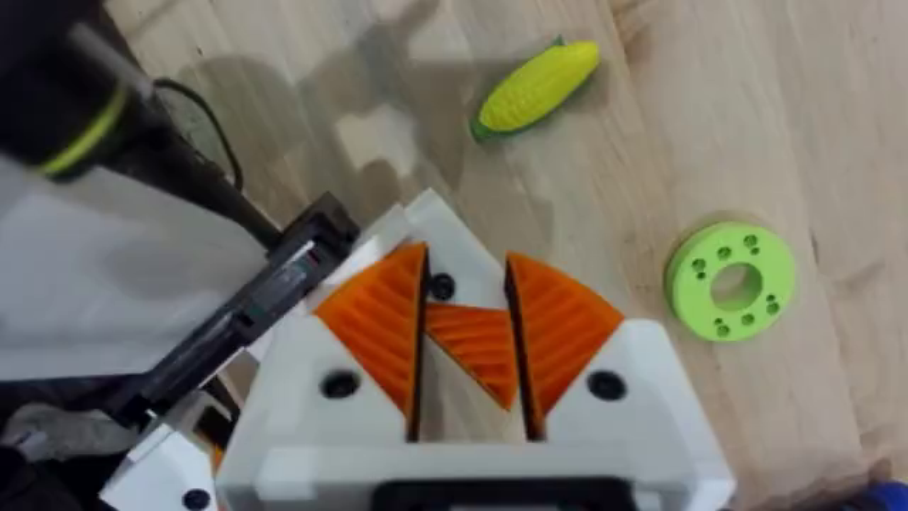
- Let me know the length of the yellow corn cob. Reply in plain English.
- I'd guess 9.3 cm.
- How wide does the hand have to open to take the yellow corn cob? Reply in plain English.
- I'd estimate 3.4 cm.
